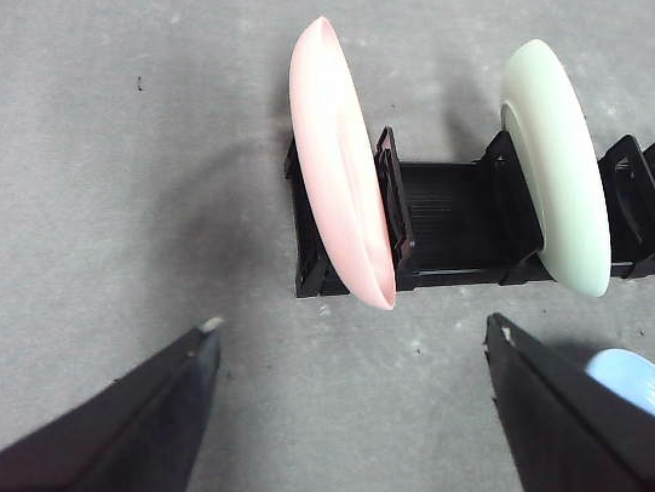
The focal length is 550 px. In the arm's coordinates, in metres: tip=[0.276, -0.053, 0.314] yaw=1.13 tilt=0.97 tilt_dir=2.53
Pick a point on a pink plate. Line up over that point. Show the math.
Pink plate: pixel (329, 131)
Where the gripper would land: (251, 491)
Offset right in the image: about 0.011 m
Offset up in the image: about 0.146 m
Image right, in the arm's axes = (cos(yaw), sin(yaw)) = (cos(1.13), sin(1.13)) = (0.427, 0.904)
Image up, in the arm's axes = (-sin(yaw), cos(yaw)) = (-0.904, 0.427)
Move = offset right * image right + offset up * image up = 0.011 * (0.427, 0.904) + 0.146 * (-0.904, 0.427) = (-0.127, 0.072) m
Goal = tip + move = (0.276, -0.053) + (-0.127, 0.072) = (0.149, 0.019) m
Distance to move = sqrt((-0.127)^2 + 0.072^2) = 0.146 m
Lined up to begin with (within 0.02 m)? 0.146 >= 0.02, so no
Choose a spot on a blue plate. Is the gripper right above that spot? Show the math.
Blue plate: pixel (637, 379)
Where the gripper would land: (251, 491)
Offset right in the image: about 0.299 m
Offset up in the image: about 0.085 m
Image right, in the arm's axes = (cos(yaw), sin(yaw)) = (cos(1.13), sin(1.13)) = (0.427, 0.904)
Image up, in the arm's axes = (-sin(yaw), cos(yaw)) = (-0.904, 0.427)
Move = offset right * image right + offset up * image up = 0.299 * (0.427, 0.904) + 0.085 * (-0.904, 0.427) = (0.051, 0.307) m
Goal = tip + move = (0.276, -0.053) + (0.051, 0.307) = (0.327, 0.254) m
Distance to move = sqrt(0.051^2 + 0.307^2) = 0.311 m
Lined up (within 0.02 m)? 0.311 >= 0.02, so no
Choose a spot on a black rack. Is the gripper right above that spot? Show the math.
Black rack: pixel (461, 219)
Where the gripper would land: (251, 491)
Offset right in the image: about 0.163 m
Offset up in the image: about 0.216 m
Image right, in the arm's axes = (cos(yaw), sin(yaw)) = (cos(1.13), sin(1.13)) = (0.427, 0.904)
Image up, in the arm's axes = (-sin(yaw), cos(yaw)) = (-0.904, 0.427)
Move = offset right * image right + offset up * image up = 0.163 * (0.427, 0.904) + 0.216 * (-0.904, 0.427) = (-0.126, 0.240) m
Goal = tip + move = (0.276, -0.053) + (-0.126, 0.240) = (0.150, 0.187) m
Distance to move = sqrt((-0.126)^2 + 0.240^2) = 0.271 m
Lined up (within 0.02 m)? 0.271 >= 0.02, so no
